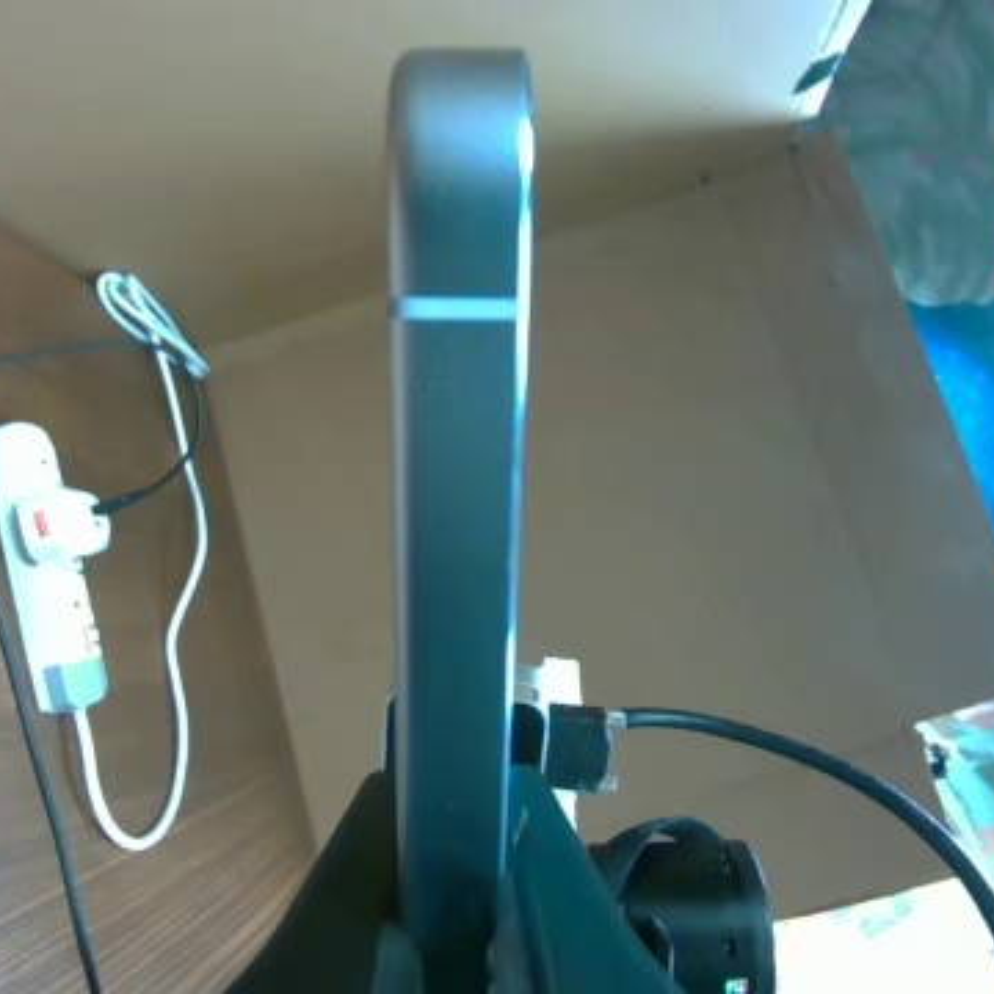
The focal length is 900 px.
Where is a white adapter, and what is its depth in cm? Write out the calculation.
Pixel: (51, 525)
Endpoints: (33, 427), (88, 706)
Size in the image = √((88 − 33)² + (706 − 427)²) = 284 px
True size ≈ 20.1 cm
Distance = focal length × true size ÷ size in the image = 900 × 20.1 ÷ 284 = 63.7 cm
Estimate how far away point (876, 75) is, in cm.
241.0
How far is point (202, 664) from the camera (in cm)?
85.5
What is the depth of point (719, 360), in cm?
95.7
